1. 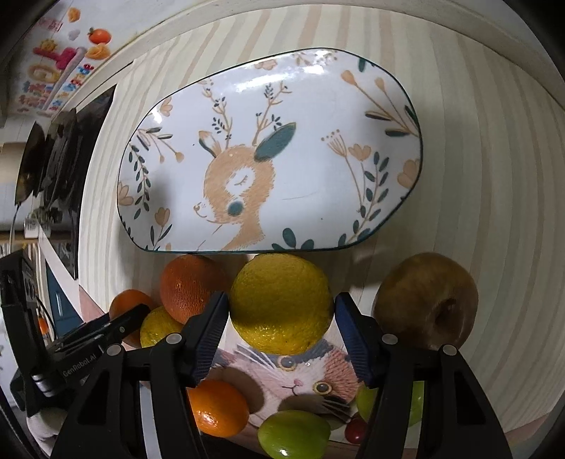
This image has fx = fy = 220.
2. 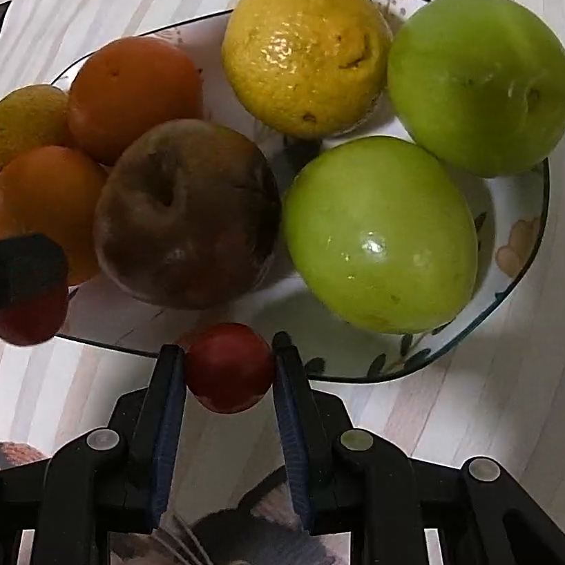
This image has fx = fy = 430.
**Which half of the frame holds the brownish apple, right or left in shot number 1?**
Right.

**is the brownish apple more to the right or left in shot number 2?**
Left.

